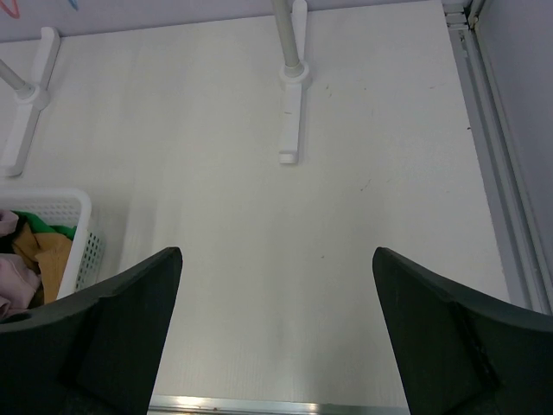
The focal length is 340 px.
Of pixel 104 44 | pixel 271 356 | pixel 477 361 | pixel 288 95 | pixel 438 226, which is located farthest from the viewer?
pixel 104 44

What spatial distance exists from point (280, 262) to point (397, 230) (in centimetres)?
17.6

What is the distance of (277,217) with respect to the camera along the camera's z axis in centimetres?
52.0

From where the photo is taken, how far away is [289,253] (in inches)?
19.52

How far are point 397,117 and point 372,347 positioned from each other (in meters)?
0.364

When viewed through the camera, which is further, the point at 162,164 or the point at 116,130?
the point at 116,130

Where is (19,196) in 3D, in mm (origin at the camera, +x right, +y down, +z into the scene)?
(-368, -21, 472)

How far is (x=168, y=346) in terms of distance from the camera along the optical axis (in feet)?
1.532

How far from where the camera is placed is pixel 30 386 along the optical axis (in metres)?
0.061

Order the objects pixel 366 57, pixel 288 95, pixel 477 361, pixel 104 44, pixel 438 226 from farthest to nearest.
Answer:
1. pixel 104 44
2. pixel 366 57
3. pixel 288 95
4. pixel 438 226
5. pixel 477 361

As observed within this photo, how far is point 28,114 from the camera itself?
64.9cm

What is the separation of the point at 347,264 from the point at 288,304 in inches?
3.95

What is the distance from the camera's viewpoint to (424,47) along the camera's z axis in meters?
0.613

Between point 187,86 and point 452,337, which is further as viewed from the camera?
point 187,86

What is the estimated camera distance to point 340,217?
50.7cm

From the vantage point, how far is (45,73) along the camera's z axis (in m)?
0.698

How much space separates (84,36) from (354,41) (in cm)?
59.4

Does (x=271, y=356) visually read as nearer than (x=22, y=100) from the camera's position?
Yes

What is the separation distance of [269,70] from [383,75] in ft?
0.688

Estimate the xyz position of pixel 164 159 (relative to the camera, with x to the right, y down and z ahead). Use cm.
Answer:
(-20.1, -9.0, 59.0)

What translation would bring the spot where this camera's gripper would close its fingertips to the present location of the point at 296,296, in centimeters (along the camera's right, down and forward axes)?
(2.5, 10.0, 32.2)

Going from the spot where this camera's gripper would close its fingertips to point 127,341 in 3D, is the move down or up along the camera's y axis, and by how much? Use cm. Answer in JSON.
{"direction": "down", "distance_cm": 1.8}

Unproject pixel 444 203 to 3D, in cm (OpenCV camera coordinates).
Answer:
(24.2, -1.1, 49.6)

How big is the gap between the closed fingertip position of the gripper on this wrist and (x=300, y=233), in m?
0.358

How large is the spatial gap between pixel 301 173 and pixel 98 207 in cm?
34.7

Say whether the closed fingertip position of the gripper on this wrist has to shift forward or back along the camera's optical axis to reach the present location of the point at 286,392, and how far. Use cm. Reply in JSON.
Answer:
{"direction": "forward", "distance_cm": 27.7}

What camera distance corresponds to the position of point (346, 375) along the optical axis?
42.5 centimetres
